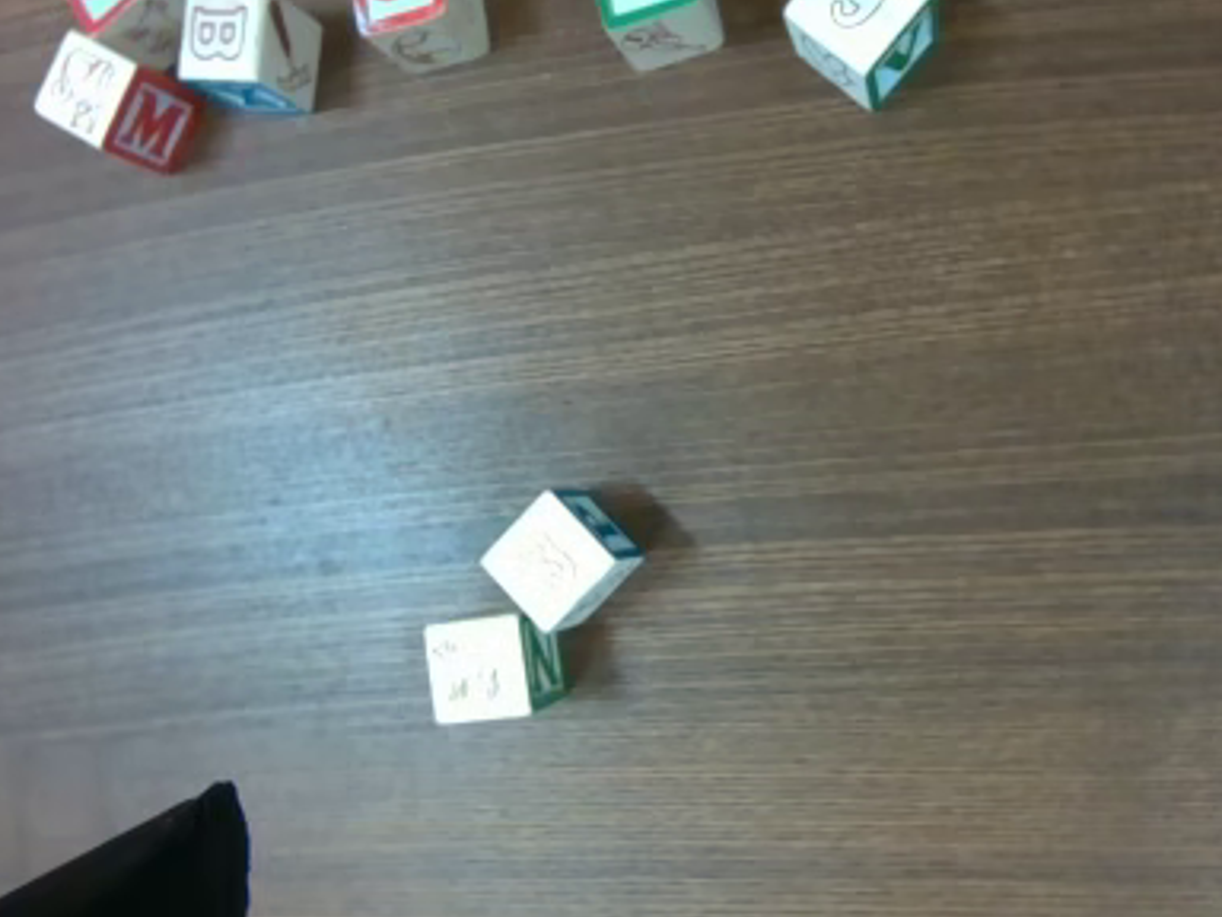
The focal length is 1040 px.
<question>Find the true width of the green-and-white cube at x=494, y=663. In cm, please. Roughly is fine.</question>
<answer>Maybe 4 centimeters.</answer>
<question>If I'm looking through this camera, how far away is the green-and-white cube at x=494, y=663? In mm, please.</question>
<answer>Estimated at 297 millimeters.</answer>
